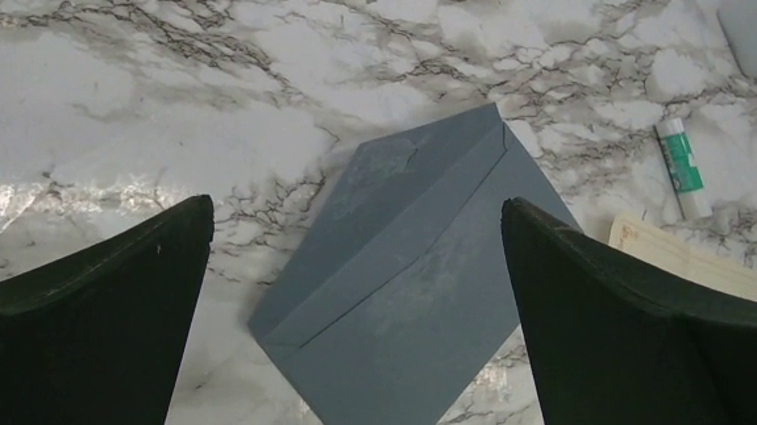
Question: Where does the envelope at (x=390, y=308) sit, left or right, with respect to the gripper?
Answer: right

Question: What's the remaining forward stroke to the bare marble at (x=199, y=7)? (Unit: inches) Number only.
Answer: 7.1

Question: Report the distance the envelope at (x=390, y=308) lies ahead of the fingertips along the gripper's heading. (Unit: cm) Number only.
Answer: 4.3

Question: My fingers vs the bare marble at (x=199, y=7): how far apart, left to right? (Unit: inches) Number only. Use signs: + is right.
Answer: -3.9

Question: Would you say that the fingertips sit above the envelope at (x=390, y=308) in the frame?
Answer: yes

